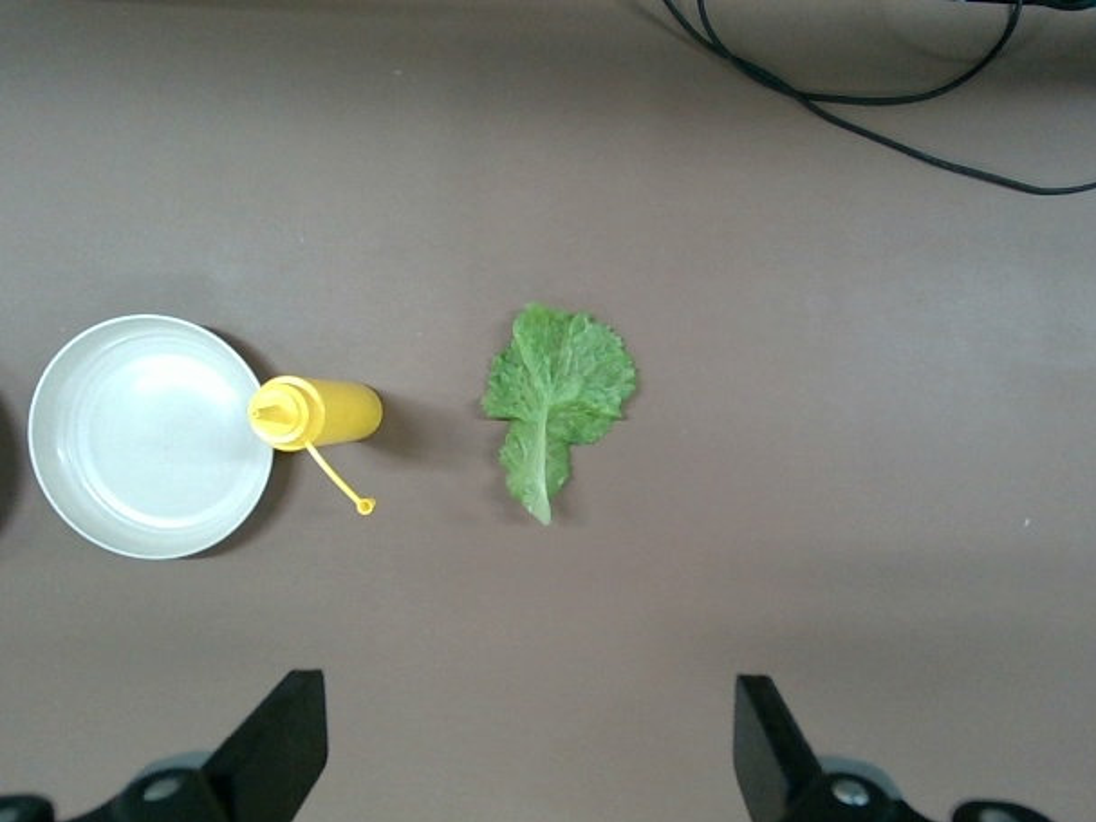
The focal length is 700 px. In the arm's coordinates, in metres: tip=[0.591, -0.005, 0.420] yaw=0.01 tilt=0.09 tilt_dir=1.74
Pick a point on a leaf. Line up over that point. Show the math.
Leaf: at (564, 378)
Going straight down, the gripper lands at: (572, 494)
Error right in the picture ≈ -0.005 m
Error up in the picture ≈ 0.096 m
Picture right, in the arm's axes = (cos(yaw), sin(yaw)) = (cos(0.01), sin(0.01)) = (1.000, 0.010)
Picture up, in the arm's axes = (-sin(yaw), cos(yaw)) = (-0.010, 1.000)
Move = error right × picture right + error up × picture up = -0.005 × (1.000, 0.010) + 0.096 × (-0.010, 1.000) = (-0.006, 0.096) m
Target = tip + move = (0.591, -0.005) + (-0.006, 0.096) = (0.585, 0.091) m
Distance to move = √((-0.006)² + 0.096²) = 0.096 m
Already lined up (within 0.02 m)? 0.096 ≥ 0.02, so no
